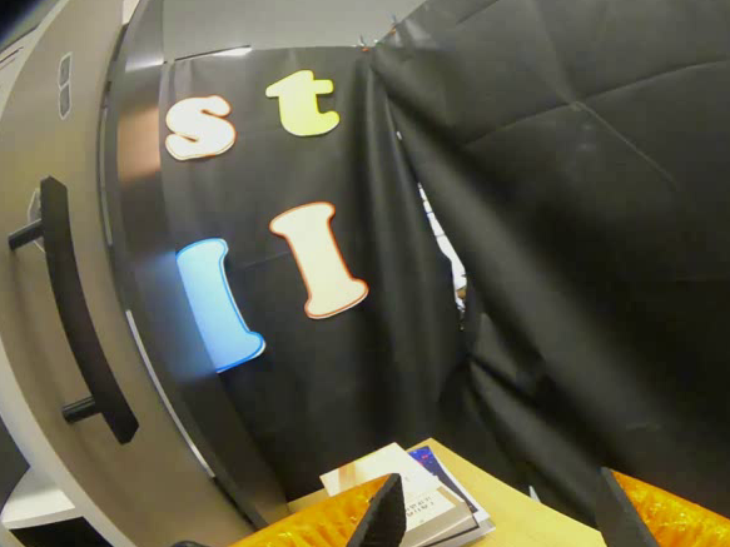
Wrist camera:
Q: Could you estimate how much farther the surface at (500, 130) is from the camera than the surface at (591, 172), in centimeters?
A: Depth difference is 17.8 centimeters.
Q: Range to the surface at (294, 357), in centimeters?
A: The surface at (294, 357) sits about 90.0 centimeters away.
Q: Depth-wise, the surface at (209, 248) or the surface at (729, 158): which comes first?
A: The nearer one is the surface at (729, 158).
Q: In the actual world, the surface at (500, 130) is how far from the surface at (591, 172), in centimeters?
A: They're about 24.9 centimeters apart.
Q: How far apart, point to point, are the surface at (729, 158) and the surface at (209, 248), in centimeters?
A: The distance is about 94.7 centimeters.
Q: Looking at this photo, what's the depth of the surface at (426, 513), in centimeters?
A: It's roughly 45.0 centimeters from the lens.
